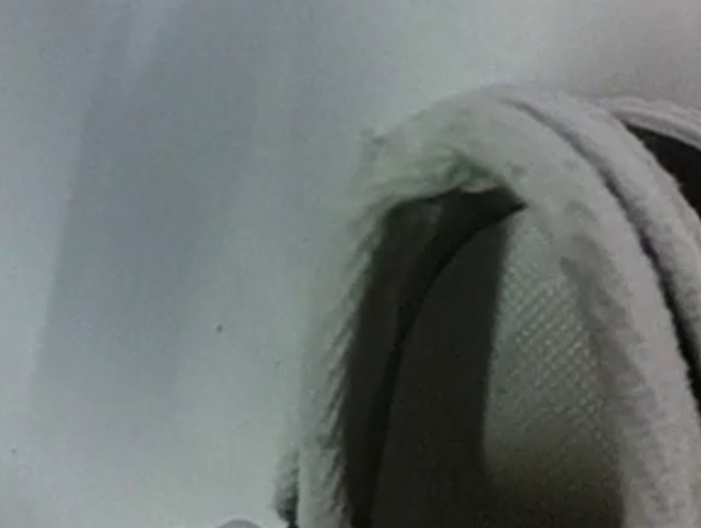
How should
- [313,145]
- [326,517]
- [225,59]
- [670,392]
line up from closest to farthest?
[670,392], [326,517], [313,145], [225,59]

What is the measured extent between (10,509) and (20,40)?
156 millimetres

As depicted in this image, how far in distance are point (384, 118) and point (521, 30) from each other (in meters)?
0.035

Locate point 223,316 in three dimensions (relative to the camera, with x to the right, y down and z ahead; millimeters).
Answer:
(-29, 12, 194)

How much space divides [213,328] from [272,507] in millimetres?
44

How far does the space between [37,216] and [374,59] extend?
121mm

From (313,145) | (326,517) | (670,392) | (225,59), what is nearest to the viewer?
(670,392)

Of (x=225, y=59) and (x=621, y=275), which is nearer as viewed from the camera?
(x=621, y=275)

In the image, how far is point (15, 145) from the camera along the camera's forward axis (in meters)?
0.255

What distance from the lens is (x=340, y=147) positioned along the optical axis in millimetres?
183

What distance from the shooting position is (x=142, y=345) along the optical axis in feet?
0.681

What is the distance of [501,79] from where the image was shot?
0.164 meters

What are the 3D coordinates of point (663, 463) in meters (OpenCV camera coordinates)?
(0.023, 0.015, 0.058)

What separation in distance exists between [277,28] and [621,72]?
0.287ft

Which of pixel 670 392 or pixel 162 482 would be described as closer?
pixel 670 392

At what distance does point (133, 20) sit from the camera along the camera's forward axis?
0.762 feet

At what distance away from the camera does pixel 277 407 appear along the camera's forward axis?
181mm

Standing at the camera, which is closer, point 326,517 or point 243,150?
point 326,517

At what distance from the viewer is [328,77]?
18.8cm

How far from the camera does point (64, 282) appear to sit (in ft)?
0.750

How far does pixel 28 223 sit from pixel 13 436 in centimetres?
6.5

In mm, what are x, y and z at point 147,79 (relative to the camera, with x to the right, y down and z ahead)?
(-56, -51, 223)

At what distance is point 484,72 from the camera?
0.545 ft
